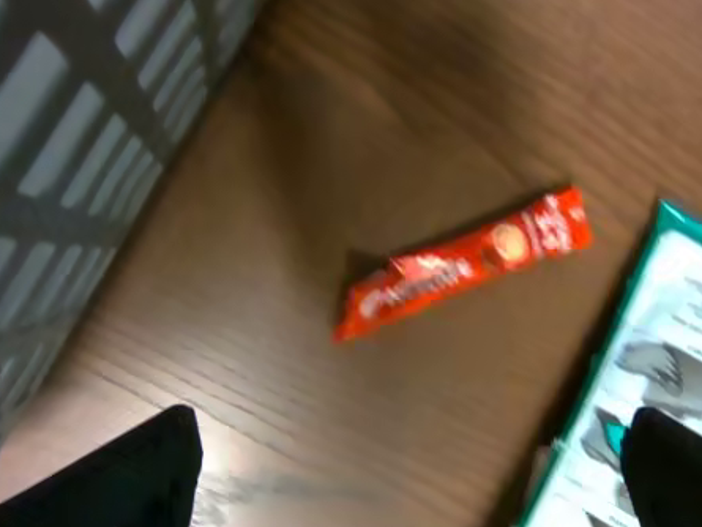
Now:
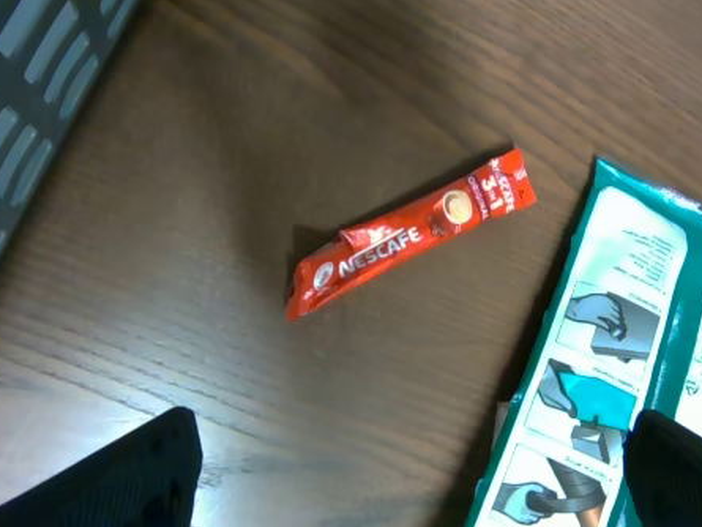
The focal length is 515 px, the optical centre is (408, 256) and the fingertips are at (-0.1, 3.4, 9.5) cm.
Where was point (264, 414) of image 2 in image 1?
[300, 434]
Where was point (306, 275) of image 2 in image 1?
[354, 301]
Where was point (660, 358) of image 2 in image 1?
out of view
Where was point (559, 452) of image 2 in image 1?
[601, 508]
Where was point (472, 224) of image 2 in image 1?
[524, 261]
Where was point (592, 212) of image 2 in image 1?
[651, 256]
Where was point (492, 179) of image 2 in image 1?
[547, 215]
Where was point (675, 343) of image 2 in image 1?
out of view
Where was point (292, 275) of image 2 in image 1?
[341, 299]
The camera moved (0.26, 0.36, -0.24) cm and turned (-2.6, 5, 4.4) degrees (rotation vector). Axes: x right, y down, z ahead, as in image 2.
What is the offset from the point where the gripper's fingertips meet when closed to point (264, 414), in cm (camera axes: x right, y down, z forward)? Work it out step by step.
In image 1: (300, 434)
Lens distortion: small
Corrected for the turn = (300, 434) rotated by (2.6, -5, -4.4) degrees = (267, 421)
Shift in y = 421 - 414 = 7 px, too small to triangulate
Depth: about 25.6 cm
Right of the camera = (x - centre x) * depth / focal length = (264 - 408) * 25.6 / 515 = -7.2 cm
Down from the camera = (y - centre y) * depth / focal length = (414 - 256) * 25.6 / 515 = 7.9 cm
Offset = (right, down, depth) - fingertips = (-7.2, 7.9, 25.6) - (-0.1, 3.4, 9.5) = (-7.1, 4.5, 16.1) cm
Is that point where the fingertips would close? no
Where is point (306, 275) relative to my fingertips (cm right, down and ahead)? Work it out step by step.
In image 1: (354, 301)
Lens distortion: small
Corrected for the turn = (354, 301) rotated by (2.6, -5, -4.4) degrees = (311, 284)
Shift in y = 284 - 275 = 9 px, too small to triangulate
Depth: about 25.0 cm
Right of the camera = (x - centre x) * depth / focal length = (306 - 408) * 25.0 / 515 = -5.0 cm
Down from the camera = (y - centre y) * depth / focal length = (275 - 256) * 25.0 / 515 = 0.9 cm
Offset = (right, down, depth) - fingertips = (-5.0, 0.9, 25.0) - (-0.1, 3.4, 9.5) = (-4.9, -2.5, 15.5) cm
Is that point where the fingertips would close? no
